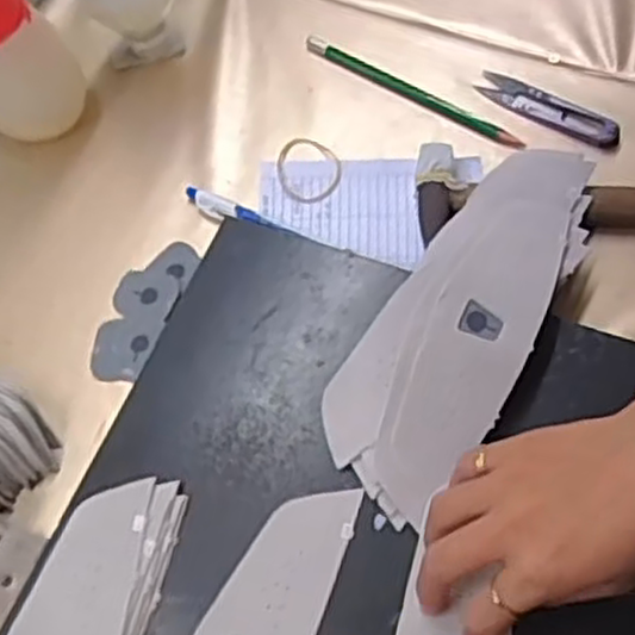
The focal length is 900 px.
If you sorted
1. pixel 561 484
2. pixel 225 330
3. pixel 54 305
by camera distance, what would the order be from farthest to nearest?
pixel 54 305, pixel 225 330, pixel 561 484

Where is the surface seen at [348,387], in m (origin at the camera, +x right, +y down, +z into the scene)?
(0.017, 0.037, 0.475)

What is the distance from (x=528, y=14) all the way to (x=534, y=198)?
17.6 centimetres

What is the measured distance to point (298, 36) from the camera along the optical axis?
0.629 meters

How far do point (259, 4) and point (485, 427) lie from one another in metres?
0.361

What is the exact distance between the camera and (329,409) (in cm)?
47.6

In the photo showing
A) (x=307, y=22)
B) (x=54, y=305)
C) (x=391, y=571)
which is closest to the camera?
(x=391, y=571)

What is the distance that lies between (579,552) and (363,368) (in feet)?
0.524

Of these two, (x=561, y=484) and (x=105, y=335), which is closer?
(x=561, y=484)

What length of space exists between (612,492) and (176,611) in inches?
8.84

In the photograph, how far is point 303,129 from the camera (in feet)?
1.958

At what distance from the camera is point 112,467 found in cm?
48.8

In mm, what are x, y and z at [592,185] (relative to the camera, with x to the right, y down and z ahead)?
(168, -81, 535)

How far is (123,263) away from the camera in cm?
57.3

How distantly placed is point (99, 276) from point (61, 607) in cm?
20.7

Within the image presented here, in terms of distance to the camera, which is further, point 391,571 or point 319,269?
point 319,269

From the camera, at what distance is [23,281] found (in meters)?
0.584

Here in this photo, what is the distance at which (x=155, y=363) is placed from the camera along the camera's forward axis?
0.522 metres

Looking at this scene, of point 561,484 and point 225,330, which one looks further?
point 225,330

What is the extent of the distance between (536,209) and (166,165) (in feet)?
0.799

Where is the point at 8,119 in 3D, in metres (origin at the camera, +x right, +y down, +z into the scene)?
(-0.195, -0.127, 0.603)

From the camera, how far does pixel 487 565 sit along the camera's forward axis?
382mm

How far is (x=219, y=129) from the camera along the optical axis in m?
0.605
